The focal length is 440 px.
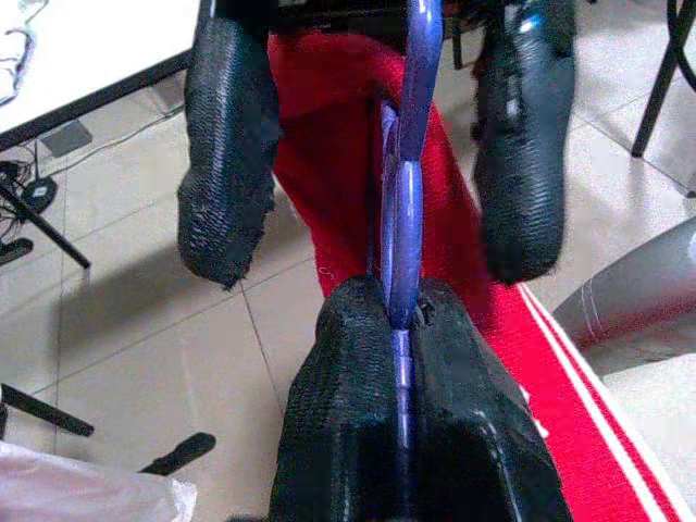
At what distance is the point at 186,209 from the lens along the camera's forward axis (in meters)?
0.087

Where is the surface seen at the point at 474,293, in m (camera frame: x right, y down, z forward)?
(0.033, 0.008, 0.121)

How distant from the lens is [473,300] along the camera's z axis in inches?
4.76

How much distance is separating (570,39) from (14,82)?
712 mm

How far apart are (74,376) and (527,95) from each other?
1.258 metres

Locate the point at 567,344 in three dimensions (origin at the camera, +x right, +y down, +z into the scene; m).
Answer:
(0.058, 0.021, 0.119)

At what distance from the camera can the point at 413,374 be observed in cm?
7.0

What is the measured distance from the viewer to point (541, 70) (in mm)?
85

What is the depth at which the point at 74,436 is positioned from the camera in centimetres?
98.5

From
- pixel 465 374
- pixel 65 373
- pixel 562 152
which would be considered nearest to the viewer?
pixel 465 374

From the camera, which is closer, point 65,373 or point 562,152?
point 562,152

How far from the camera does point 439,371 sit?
2.51 inches

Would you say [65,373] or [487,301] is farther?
[65,373]

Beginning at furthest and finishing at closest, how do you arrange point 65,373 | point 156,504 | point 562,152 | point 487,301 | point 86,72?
point 65,373
point 156,504
point 86,72
point 487,301
point 562,152

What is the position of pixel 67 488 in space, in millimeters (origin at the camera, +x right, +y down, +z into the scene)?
(-413, 324, 636)

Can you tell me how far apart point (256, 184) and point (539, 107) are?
2.38 inches

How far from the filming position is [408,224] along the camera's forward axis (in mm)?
78

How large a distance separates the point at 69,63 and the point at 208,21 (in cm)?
61.2

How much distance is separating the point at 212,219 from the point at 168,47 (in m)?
0.544

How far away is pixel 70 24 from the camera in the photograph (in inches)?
25.48

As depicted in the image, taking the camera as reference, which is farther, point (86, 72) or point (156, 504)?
point (156, 504)

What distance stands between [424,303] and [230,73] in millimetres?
66

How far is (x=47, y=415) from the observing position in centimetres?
88.6
